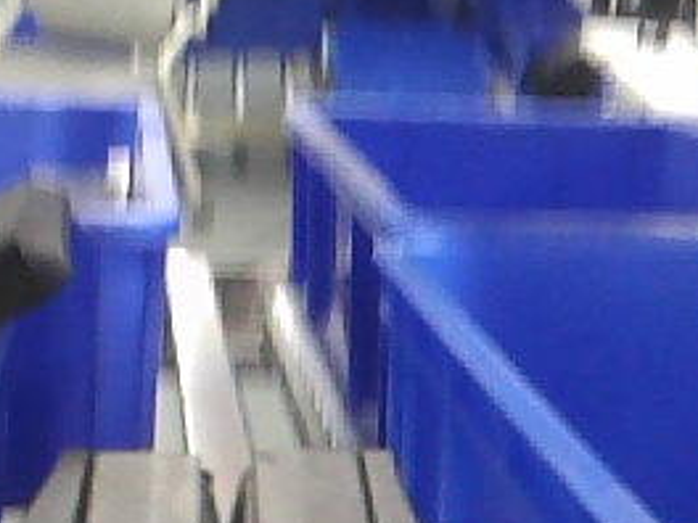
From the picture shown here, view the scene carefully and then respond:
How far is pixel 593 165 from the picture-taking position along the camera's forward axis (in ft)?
3.407

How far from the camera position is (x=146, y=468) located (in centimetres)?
11.0

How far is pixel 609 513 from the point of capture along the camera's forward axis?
0.375 metres

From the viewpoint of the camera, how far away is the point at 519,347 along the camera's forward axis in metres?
0.663

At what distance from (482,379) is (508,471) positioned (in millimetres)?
36

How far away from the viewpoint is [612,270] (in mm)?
663

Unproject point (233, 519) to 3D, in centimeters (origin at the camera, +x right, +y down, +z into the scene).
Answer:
(-0.9, 2.1, 10.6)

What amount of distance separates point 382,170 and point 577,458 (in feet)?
1.988

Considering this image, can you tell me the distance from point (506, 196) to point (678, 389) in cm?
37.5

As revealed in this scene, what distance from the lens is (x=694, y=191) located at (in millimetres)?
1001

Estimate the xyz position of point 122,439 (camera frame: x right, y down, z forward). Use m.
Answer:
(-0.107, 0.085, 0.618)

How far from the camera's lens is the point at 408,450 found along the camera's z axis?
0.596 m

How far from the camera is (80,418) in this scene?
2.049ft

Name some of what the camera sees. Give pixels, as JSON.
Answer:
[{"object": "pale track", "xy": [199, 355]}]

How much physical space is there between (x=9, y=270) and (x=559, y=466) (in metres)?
0.206
